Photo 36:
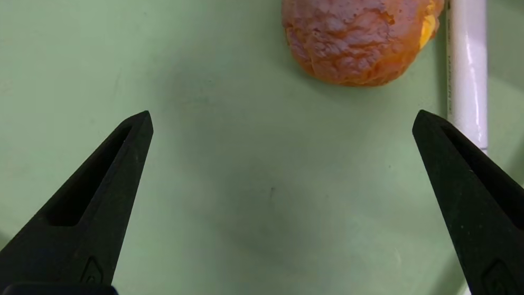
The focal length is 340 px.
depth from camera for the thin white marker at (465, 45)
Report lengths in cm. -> It's 16.2 cm away.
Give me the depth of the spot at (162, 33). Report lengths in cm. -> Its depth is about 19.6 cm.
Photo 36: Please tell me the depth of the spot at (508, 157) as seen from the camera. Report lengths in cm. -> Looks like 18.4 cm.
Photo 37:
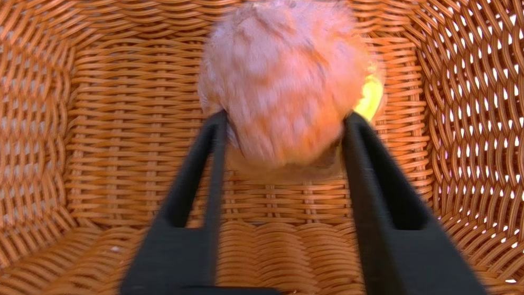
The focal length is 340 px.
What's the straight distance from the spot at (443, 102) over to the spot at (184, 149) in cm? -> That's roughly 16.2 cm.
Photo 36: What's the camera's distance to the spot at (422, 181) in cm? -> It's about 18.8 cm away.
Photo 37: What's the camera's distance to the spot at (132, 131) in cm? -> 21.4 cm.
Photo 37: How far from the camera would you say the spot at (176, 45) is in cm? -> 22.5 cm, roughly.
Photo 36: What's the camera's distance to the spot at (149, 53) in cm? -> About 19.7 cm from the camera.
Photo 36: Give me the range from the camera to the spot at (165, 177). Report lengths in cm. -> Roughly 19.9 cm.
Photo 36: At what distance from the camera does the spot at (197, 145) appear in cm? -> Roughly 19.7 cm.
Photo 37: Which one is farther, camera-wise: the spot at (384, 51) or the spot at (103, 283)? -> I think the spot at (384, 51).
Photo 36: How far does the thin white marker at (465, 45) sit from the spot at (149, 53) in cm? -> It comes to 16.6 cm.
